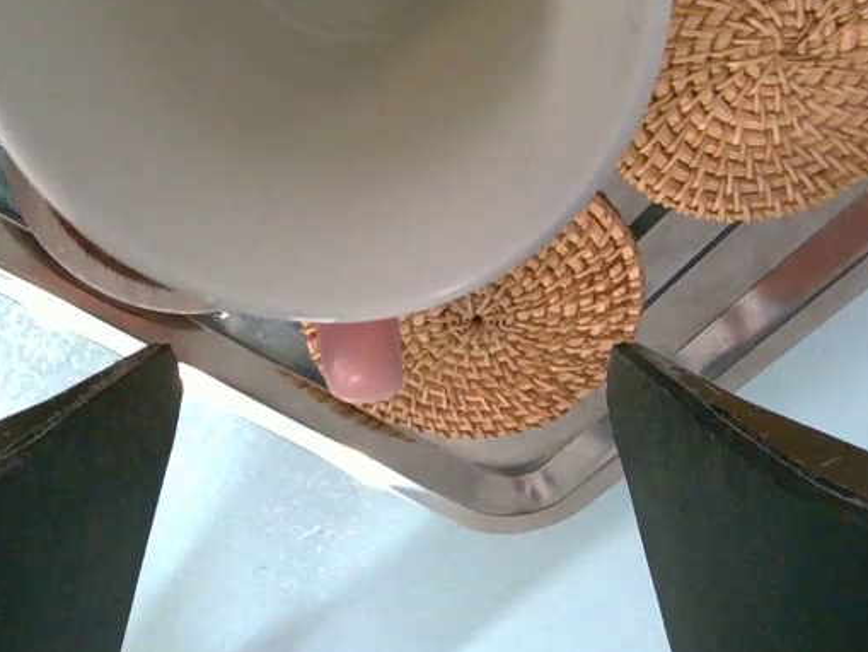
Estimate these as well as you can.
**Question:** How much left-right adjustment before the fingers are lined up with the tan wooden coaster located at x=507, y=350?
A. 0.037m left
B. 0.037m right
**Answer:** B.

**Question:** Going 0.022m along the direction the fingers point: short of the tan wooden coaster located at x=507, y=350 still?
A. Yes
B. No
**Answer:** A.

